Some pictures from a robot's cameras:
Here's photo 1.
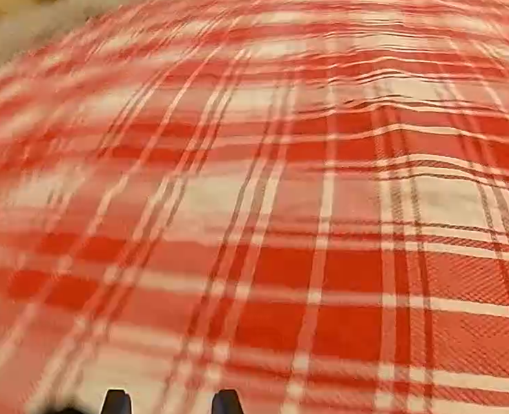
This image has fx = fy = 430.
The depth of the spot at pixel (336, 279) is 22 cm.
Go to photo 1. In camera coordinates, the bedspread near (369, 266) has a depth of 23 cm.
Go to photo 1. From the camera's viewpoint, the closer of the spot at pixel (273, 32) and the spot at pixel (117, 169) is the spot at pixel (117, 169).
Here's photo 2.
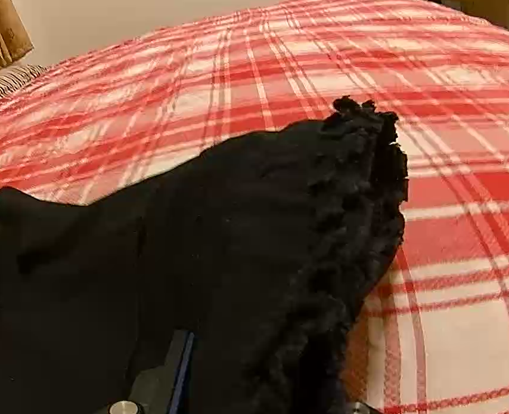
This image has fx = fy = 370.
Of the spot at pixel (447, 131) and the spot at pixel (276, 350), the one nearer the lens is the spot at pixel (276, 350).
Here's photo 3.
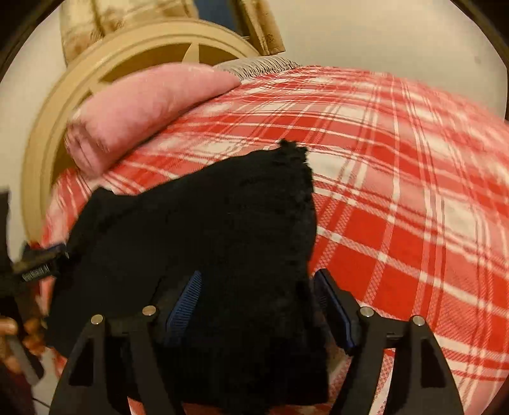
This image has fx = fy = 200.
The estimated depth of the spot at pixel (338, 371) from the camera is 7 cm.
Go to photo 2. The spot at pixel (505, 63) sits 40 cm from the camera.
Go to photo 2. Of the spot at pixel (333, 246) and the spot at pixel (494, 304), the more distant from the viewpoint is the spot at pixel (494, 304).
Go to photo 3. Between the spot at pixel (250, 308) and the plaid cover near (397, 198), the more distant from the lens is the plaid cover near (397, 198).
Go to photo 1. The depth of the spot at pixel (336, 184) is 29 cm.
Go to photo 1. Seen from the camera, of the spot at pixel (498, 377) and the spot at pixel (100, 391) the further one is the spot at pixel (100, 391).
